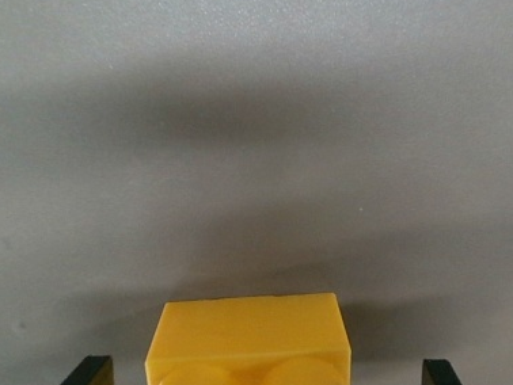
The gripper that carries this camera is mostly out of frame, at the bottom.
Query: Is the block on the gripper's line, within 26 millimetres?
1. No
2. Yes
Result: 2
